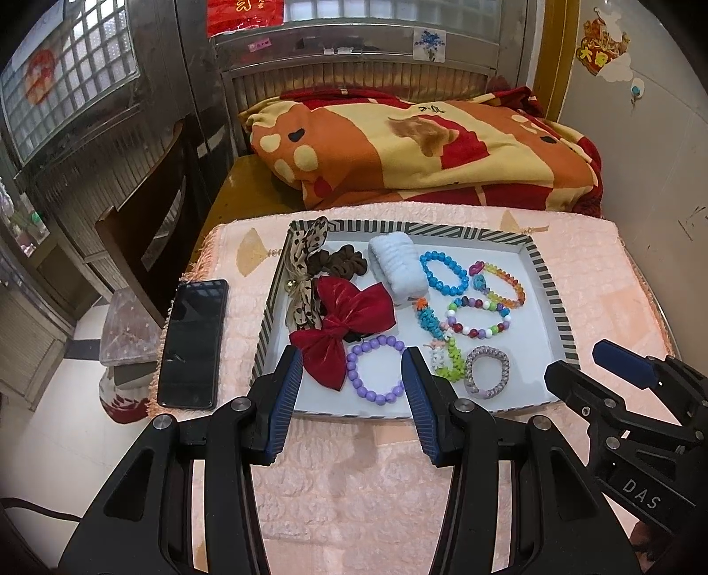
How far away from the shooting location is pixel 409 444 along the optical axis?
0.694 feet

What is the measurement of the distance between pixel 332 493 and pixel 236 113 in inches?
27.18

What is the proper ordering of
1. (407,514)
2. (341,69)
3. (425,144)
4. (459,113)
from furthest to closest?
1. (341,69)
2. (459,113)
3. (425,144)
4. (407,514)

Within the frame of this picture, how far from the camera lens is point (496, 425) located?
6.9cm

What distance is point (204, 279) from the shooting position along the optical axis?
12.52 inches

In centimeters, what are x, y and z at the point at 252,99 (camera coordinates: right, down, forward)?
(-21.7, -42.2, 47.0)

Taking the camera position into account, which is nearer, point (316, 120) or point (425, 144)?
point (425, 144)

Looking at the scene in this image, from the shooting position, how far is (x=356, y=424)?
8.81 inches

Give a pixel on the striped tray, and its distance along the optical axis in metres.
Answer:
(549, 283), 0.274 metres

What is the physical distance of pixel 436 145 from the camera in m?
0.334

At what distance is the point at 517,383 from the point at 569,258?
0.846 ft

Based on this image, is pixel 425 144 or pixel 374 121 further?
pixel 374 121

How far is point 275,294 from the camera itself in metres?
0.277

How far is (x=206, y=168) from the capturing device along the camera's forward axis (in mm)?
592

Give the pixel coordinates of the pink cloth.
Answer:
(354, 482)

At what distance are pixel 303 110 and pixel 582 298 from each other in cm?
52.3

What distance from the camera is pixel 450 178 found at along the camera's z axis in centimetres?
34.8

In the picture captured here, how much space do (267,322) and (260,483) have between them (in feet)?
0.510

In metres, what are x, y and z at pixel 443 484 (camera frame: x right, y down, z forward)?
(0.083, 0.174, 0.186)
